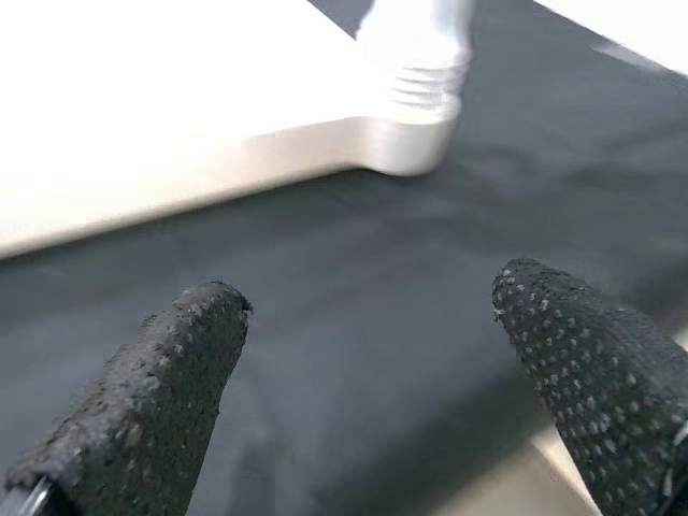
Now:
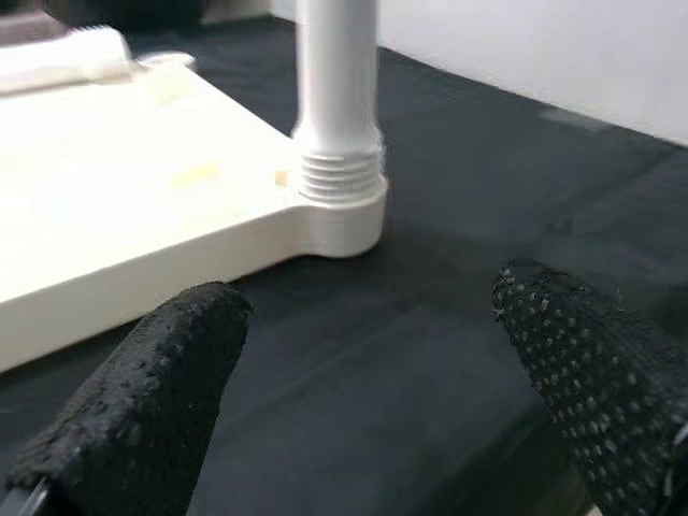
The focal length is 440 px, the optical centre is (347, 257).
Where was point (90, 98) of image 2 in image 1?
out of view
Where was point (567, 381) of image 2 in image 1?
on the gripper
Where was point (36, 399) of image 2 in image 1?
[71, 284]
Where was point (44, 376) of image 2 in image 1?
[78, 262]
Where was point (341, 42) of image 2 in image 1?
out of view
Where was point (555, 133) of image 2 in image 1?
[612, 74]
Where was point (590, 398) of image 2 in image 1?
on the gripper
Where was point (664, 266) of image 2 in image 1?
out of view
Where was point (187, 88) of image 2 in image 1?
out of view
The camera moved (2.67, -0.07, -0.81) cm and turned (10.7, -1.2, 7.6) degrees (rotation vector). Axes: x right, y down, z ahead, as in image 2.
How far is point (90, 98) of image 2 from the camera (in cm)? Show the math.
Match in image 1: out of view, so can't triangulate
Depth by eye ≈ 39.5 cm
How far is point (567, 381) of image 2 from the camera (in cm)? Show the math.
Match in image 1: it moves with the camera, so can't triangulate
Depth by eye ≈ 7.7 cm
